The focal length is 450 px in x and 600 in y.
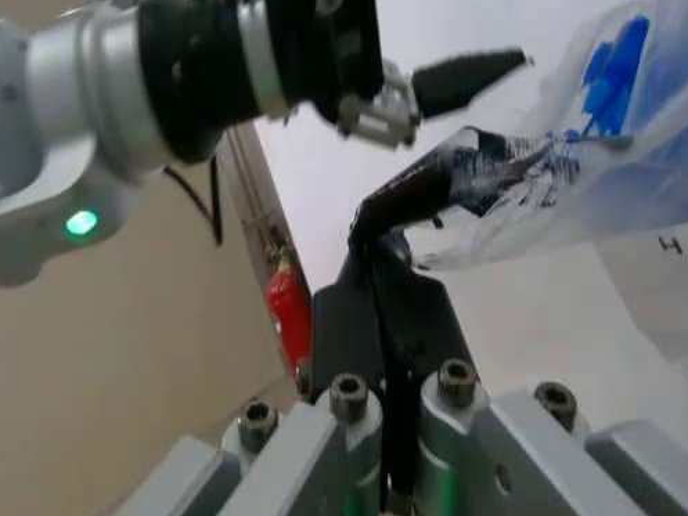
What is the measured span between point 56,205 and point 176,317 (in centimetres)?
179.9

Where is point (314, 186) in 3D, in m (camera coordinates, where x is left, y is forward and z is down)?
(0.051, 0.771, -0.093)

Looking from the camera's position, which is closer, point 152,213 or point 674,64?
point 674,64

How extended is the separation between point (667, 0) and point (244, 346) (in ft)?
6.133

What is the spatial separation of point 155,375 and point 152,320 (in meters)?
0.174

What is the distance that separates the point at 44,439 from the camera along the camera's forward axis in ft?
5.428

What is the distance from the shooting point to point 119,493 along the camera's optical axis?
175.5cm

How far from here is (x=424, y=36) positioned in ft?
1.721

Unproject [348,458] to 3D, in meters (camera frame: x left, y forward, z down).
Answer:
(-0.001, 0.085, 0.028)

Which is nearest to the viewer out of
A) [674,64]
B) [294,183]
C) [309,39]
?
[309,39]

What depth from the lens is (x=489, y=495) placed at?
83mm

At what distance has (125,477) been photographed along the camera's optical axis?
1767 mm

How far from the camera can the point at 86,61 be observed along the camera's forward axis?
0.203 m

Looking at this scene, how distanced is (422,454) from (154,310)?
1937 millimetres

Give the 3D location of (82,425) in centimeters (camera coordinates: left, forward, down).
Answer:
(103.5, 170.9, 49.6)

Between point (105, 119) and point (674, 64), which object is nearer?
point (105, 119)

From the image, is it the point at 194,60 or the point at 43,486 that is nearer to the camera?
the point at 194,60

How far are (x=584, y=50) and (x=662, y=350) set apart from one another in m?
0.215

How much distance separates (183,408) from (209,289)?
0.397 metres

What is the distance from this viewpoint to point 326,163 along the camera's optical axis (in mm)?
732

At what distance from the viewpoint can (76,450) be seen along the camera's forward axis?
5.564ft

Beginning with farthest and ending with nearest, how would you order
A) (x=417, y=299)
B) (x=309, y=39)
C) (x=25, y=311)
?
(x=25, y=311)
(x=309, y=39)
(x=417, y=299)

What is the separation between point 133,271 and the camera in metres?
1.818
